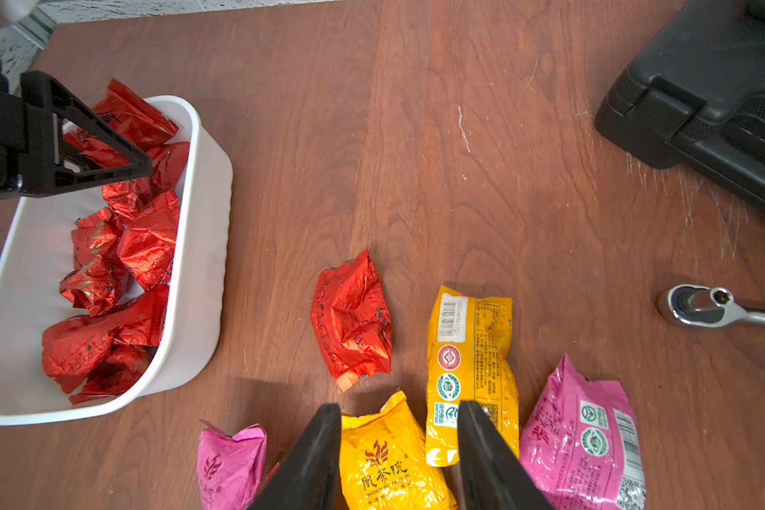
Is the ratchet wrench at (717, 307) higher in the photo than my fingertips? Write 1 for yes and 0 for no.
1.

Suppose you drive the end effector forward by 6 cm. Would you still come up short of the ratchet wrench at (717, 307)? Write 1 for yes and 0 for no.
1

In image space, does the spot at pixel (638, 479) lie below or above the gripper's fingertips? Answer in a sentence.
The spot at pixel (638, 479) appears below the gripper's fingertips in the picture.

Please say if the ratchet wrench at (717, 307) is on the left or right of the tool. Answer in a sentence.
The side of the gripper that the ratchet wrench at (717, 307) is on is the right.

